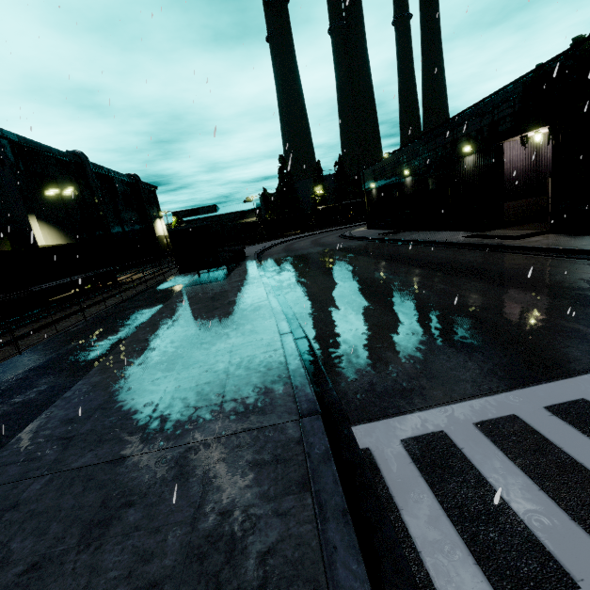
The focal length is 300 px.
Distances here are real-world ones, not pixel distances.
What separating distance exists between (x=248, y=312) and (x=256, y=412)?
20.0 feet

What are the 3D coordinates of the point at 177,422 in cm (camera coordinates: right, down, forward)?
(-193, 210, 495)

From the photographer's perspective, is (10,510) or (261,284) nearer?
(10,510)

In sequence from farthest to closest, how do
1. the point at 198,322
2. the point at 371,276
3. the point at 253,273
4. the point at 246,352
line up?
the point at 253,273
the point at 371,276
the point at 198,322
the point at 246,352

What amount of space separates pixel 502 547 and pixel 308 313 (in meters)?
7.90

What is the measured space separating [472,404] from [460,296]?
552 cm

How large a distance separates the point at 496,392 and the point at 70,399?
8210 mm

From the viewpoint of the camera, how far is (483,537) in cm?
278

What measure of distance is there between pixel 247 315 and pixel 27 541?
7.47 m

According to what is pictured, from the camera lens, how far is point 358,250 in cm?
2394

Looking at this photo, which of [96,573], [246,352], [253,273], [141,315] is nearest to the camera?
[96,573]

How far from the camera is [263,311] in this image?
34.5 ft

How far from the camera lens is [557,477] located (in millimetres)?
3205

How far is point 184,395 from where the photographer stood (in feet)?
19.0

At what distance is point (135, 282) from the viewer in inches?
1073

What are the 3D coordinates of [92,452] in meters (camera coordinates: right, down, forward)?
(-3.08, 2.39, 4.61)

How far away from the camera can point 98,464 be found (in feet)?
14.2

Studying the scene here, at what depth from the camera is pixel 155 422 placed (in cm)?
506

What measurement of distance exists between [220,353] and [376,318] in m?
4.46

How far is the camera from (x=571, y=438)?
3.64 m

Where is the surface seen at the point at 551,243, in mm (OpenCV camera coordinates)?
(11237, -2261, 13081)

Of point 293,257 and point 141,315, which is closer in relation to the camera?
point 141,315

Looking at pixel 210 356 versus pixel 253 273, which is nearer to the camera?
pixel 210 356
